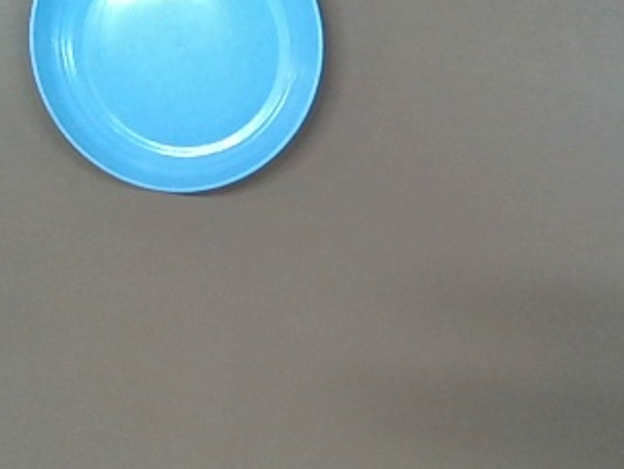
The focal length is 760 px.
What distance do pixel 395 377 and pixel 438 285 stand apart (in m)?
0.08

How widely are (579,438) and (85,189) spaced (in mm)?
428

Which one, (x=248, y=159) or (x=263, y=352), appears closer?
(x=248, y=159)

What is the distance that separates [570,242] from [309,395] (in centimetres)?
22.9

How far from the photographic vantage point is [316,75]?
52.6 cm

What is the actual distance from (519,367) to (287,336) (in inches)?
7.10

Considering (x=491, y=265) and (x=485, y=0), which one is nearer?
(x=485, y=0)

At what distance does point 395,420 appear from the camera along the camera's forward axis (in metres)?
0.60

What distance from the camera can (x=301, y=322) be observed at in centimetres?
57.9

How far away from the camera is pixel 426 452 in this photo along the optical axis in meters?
0.60

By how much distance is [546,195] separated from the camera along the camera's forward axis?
560mm

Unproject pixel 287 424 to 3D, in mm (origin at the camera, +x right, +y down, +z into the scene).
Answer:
(-20, 150, 597)

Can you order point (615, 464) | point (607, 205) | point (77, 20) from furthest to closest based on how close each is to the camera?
point (615, 464) > point (607, 205) > point (77, 20)

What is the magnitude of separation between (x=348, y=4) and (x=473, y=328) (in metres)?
0.26

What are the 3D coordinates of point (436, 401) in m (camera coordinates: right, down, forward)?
(0.097, 0.130, 0.592)

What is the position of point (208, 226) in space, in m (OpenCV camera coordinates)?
(-0.077, -0.006, 0.564)

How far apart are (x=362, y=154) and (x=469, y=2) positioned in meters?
0.13

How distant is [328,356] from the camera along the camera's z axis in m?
0.58

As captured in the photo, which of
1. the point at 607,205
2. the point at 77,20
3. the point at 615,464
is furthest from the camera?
the point at 615,464

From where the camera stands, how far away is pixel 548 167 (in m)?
0.56

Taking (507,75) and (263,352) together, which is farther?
(263,352)

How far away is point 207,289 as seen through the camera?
0.57m

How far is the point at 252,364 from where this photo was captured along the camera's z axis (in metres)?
0.59
